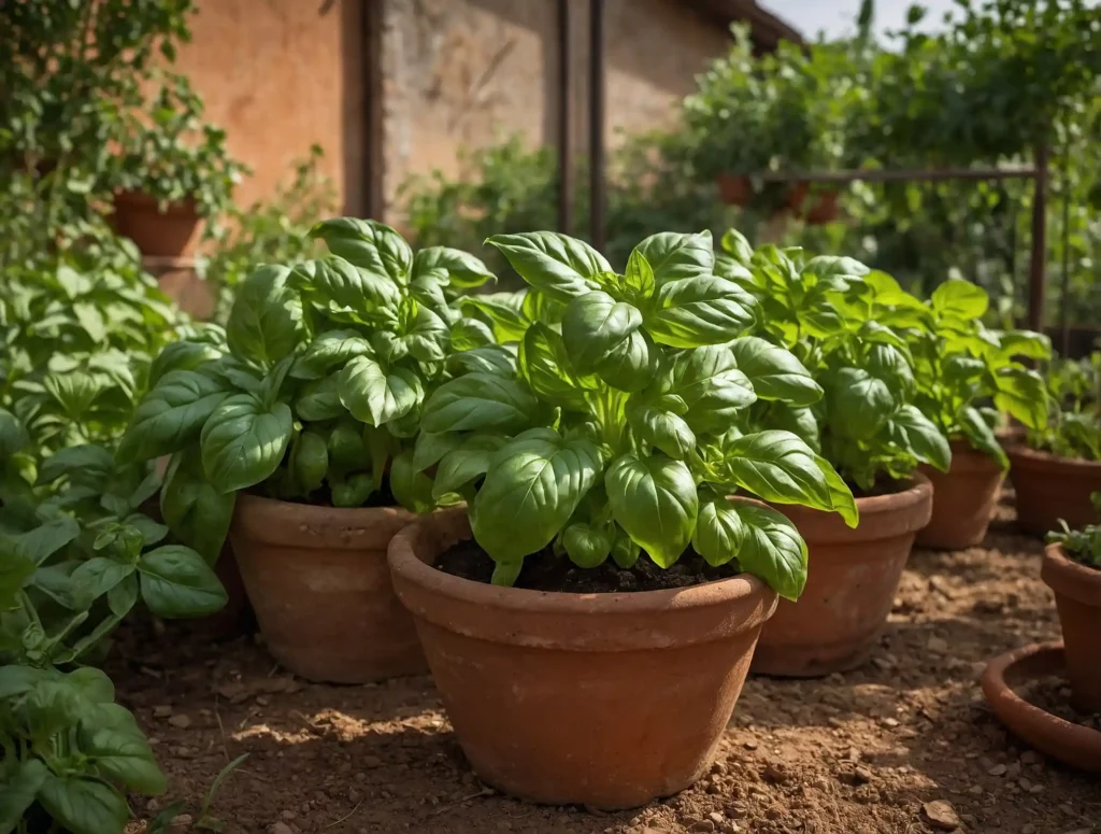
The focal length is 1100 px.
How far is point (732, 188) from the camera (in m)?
6.312
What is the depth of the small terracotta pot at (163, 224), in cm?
456.6
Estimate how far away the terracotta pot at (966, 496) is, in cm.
312.5
